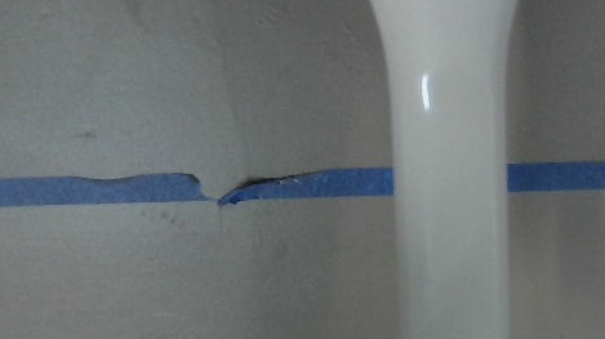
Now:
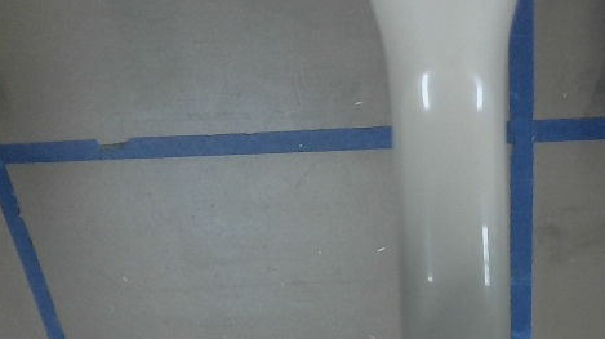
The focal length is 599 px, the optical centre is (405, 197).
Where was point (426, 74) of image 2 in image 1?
moved
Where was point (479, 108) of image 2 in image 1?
moved
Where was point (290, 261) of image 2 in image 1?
out of view
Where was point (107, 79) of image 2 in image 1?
out of view
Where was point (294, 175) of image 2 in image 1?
out of view
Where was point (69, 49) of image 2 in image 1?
out of view
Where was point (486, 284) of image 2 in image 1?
moved
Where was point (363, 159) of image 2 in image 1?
out of view
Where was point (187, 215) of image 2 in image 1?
out of view
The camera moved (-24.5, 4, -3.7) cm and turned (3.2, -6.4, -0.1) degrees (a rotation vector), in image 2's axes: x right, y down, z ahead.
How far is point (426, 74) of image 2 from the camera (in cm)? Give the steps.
Same point in image 1: it moved, so can't triangulate
Depth ≈ 10.9 cm
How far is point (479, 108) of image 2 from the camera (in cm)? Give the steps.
Same point in image 1: it moved, so can't triangulate
Depth ≈ 11.1 cm
